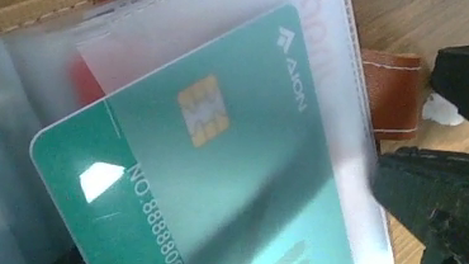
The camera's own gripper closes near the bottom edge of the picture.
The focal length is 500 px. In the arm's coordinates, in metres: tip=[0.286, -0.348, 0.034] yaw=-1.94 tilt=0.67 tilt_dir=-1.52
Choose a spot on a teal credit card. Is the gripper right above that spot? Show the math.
Teal credit card: pixel (190, 185)
Going straight down, the gripper lands at: (257, 253)
Gap right in the picture ≈ -0.016 m
Gap up in the picture ≈ 0.019 m
Picture right, in the arm's axes = (cos(yaw), sin(yaw)) = (cos(-1.94), sin(-1.94)) = (-0.361, -0.933)
Picture up, in the arm's axes = (-sin(yaw), cos(yaw)) = (0.933, -0.361)
Move = gap right × picture right + gap up × picture up = -0.016 × (-0.361, -0.933) + 0.019 × (0.933, -0.361) = (0.024, 0.008) m
Goal = tip + move = (0.286, -0.348) + (0.024, 0.008) = (0.310, -0.340) m
Length of the move = √(0.024² + 0.008²) = 0.025 m
Lined up (within 0.02 m)? 0.025 ≥ 0.02, so no
